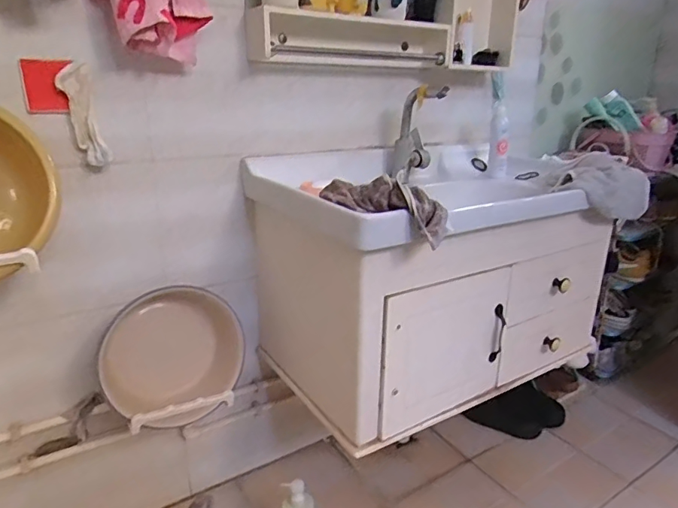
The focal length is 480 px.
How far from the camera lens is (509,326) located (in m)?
1.04

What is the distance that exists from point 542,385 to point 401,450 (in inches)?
24.06

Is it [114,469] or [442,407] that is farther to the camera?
[114,469]

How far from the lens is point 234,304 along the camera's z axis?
1200 millimetres

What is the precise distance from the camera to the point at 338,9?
3.302 feet

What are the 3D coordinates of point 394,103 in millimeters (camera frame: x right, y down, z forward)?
(140, -378, 1209)

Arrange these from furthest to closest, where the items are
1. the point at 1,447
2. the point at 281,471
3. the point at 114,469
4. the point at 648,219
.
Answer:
the point at 648,219
the point at 281,471
the point at 114,469
the point at 1,447

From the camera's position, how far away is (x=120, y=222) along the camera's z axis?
3.303 ft

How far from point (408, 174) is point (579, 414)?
3.284ft

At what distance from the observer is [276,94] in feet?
3.51

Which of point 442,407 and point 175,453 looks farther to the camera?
point 175,453

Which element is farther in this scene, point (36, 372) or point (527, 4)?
point (527, 4)

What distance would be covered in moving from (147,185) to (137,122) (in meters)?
0.13

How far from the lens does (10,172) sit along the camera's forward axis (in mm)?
834

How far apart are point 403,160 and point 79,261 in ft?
2.60

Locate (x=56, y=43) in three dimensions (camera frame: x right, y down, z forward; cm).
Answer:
(-49.5, -37.0, 84.8)

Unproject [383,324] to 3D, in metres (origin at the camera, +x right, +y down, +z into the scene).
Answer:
(0.078, 0.123, 0.843)

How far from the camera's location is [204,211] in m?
1.09

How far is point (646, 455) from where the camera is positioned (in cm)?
149.6

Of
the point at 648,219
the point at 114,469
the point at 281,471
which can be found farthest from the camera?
the point at 648,219

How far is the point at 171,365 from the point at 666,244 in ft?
5.54

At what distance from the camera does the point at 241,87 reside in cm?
103.8

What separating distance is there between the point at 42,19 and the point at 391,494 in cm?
134.5
